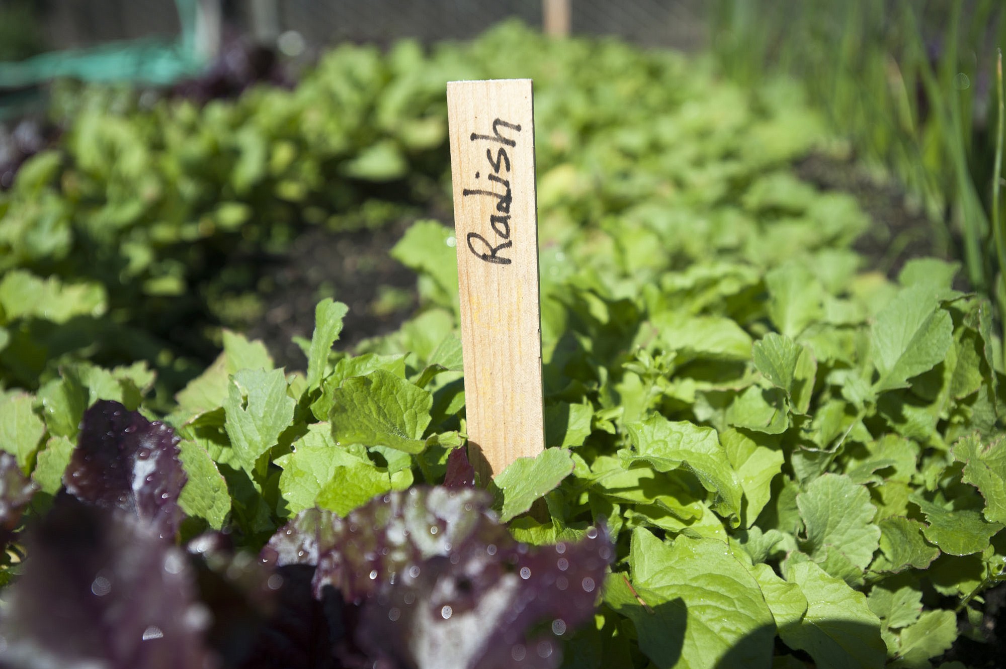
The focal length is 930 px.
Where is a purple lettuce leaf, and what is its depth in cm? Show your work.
Position in the image: (128, 466)
Edges: (82, 419), (180, 522)
Size in pixels = sqrt((180 - 82)**2 + (522 - 419)**2) = 142 px
Real size ~ 6.3 cm
Depth = focal length * real size / size in pixels = 930 * 6.3 / 142 = 41.3 cm
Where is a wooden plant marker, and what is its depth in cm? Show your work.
Position in the image: (498, 269)
Edges: (489, 82), (504, 465)
Size in pixels = sqrt((504 - 489)**2 + (465 - 82)**2) = 383 px
Real size ~ 17.5 cm
Depth = focal length * real size / size in pixels = 930 * 17.5 / 383 = 42.5 cm
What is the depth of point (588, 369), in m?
0.571
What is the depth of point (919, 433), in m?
0.520
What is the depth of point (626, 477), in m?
0.471
